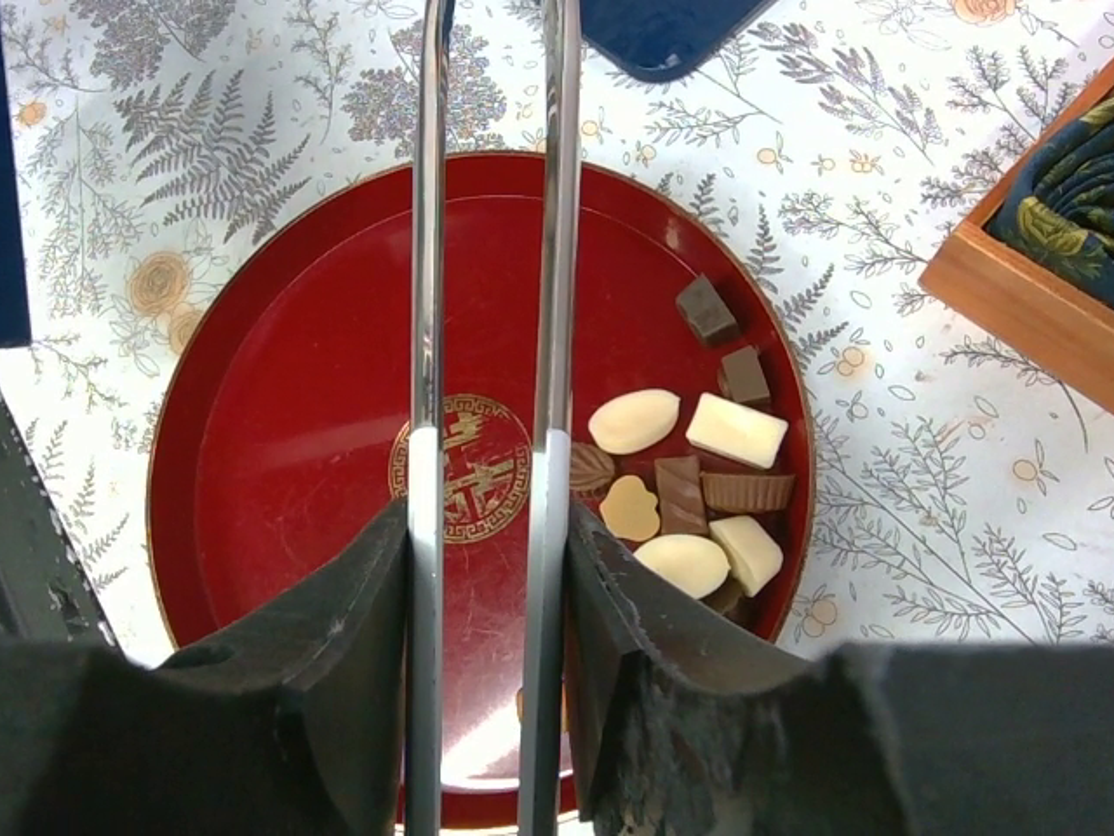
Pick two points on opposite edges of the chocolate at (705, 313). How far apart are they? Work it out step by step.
True size ≈ 2.9 cm
Opposite edges: (687, 285), (725, 342)
Apparent size = √((725 − 687)² + (342 − 285)²) = 69 px
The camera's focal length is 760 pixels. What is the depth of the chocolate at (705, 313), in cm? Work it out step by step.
Distance from the camera = focal length × true size / apparent size = 760 × 2.9 / 69 = 31.9 cm
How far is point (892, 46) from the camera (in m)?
0.356
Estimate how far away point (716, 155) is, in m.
0.364
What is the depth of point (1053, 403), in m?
0.302
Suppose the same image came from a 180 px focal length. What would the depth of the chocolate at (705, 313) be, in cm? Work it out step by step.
Distance from the camera = focal length × true size / apparent size = 180 × 2.9 / 69 = 7.6 cm
